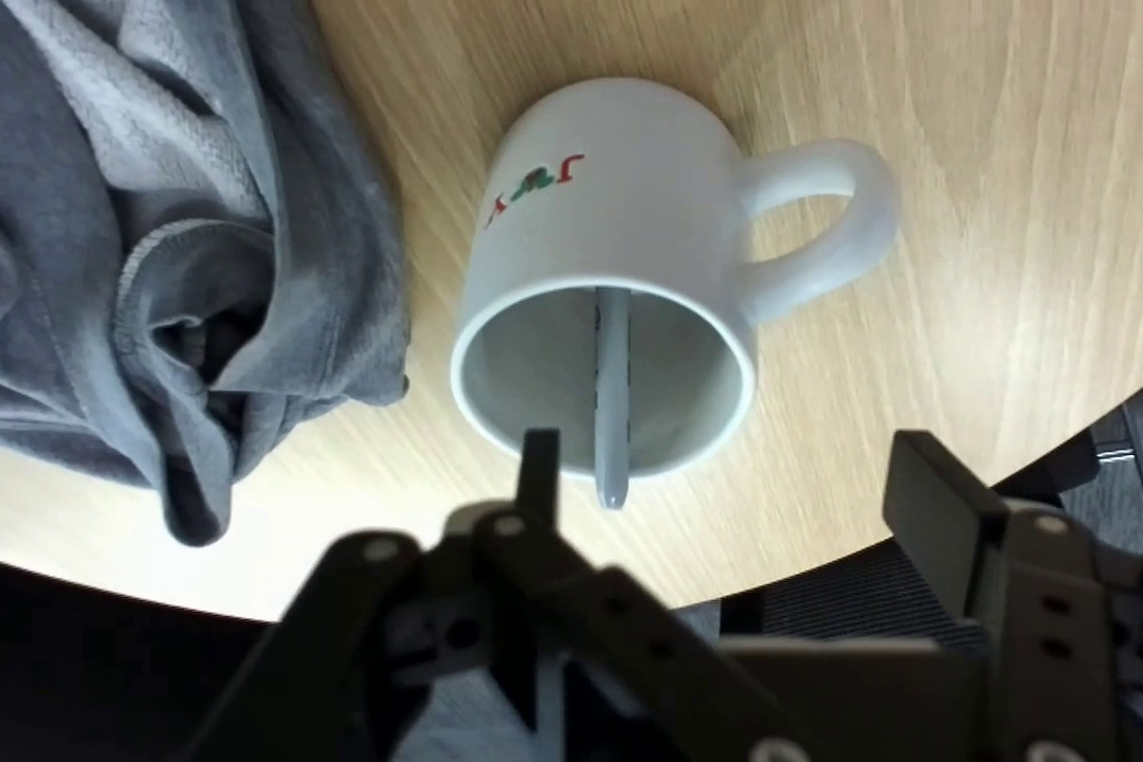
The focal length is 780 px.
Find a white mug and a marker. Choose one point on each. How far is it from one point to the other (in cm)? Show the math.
White mug: pixel (621, 201), depth ≈ 21.7 cm
Marker: pixel (612, 393), depth ≈ 24.7 cm
Offset across the image ≈ 5.4 cm
Depth offset = 24.7 - 21.7 = 3.0 cm
Straight-line distance = sqrt(offset across the image^2 + depth offset^2) = sqrt(5.4^2 + 3.0^2) = 6.2 cm
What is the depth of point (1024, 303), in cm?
31.9
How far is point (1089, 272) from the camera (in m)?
0.305
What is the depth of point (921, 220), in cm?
29.5
